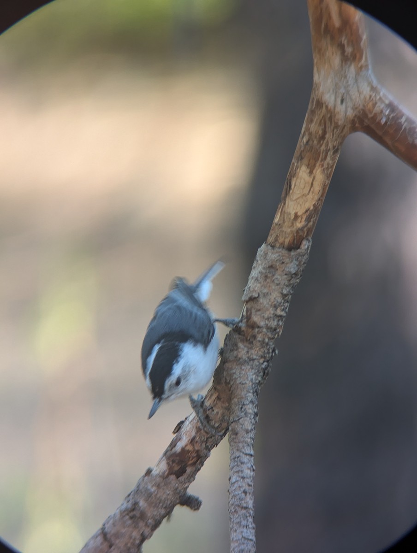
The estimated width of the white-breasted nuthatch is 4.8 cm.
